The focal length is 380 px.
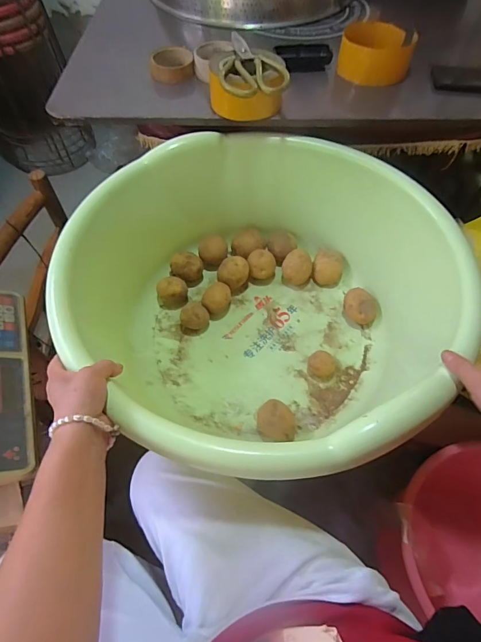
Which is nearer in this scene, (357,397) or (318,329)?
(357,397)

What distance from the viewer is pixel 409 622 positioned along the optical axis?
36.4 cm

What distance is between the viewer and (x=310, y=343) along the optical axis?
0.693 metres

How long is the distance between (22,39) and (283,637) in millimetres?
1598

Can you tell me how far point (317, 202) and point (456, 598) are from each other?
0.874 m

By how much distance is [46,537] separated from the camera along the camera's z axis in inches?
11.76

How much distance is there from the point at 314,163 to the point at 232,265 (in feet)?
0.791

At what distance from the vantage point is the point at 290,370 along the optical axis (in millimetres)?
659

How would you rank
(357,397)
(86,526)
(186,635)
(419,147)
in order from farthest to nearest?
(419,147)
(357,397)
(186,635)
(86,526)

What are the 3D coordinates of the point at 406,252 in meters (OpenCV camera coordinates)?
(0.275, -0.114, 0.629)

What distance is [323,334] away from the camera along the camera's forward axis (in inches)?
27.74

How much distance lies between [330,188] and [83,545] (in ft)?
2.178

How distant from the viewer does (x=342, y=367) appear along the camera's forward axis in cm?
66.6

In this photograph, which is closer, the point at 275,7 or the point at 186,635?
the point at 186,635

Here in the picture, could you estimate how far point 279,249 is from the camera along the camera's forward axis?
0.769 metres

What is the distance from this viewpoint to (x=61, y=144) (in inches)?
58.31

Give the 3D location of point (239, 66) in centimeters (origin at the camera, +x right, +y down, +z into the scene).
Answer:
(-0.1, -40.8, 60.8)

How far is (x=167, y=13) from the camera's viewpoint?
0.928 meters

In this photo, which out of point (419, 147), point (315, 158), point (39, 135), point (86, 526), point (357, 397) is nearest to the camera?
point (86, 526)

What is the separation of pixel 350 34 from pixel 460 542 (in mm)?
1077

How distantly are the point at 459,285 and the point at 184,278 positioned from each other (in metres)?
0.468

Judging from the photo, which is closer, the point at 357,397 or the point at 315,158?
the point at 357,397

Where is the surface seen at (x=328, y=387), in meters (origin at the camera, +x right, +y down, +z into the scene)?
(0.149, 0.113, 0.642)
